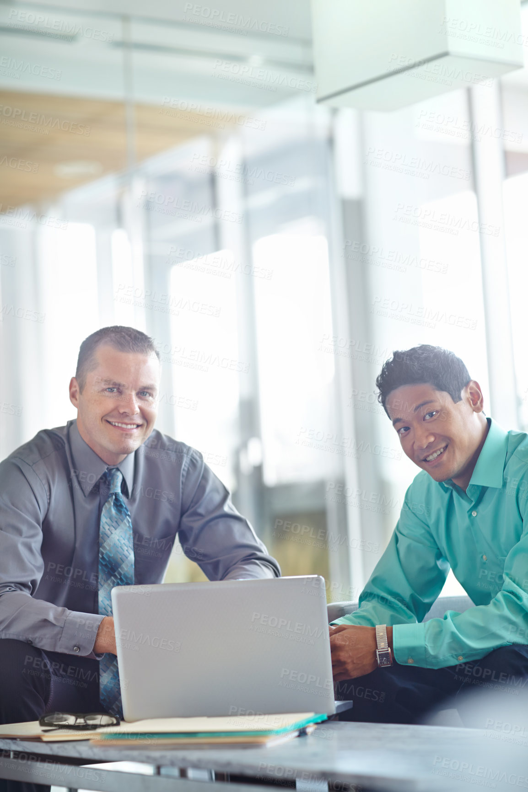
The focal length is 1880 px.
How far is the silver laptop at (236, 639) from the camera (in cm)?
288.0
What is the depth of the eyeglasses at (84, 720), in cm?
293.6
